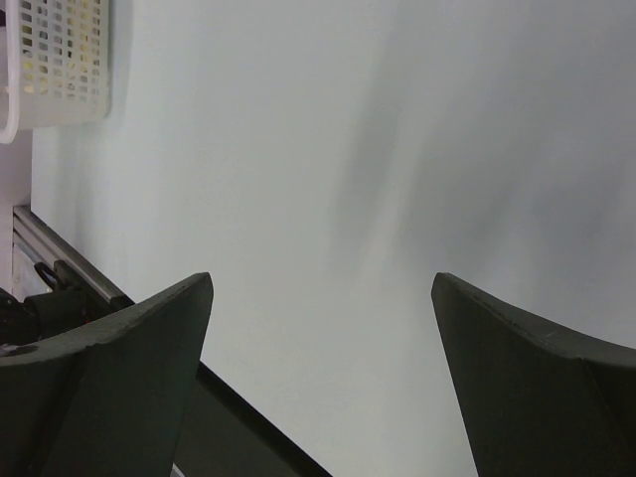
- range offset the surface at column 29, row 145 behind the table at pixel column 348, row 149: 0.41m
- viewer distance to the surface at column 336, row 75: 0.25m
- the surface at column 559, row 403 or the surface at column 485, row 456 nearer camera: the surface at column 559, row 403
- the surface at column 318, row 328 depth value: 0.28m
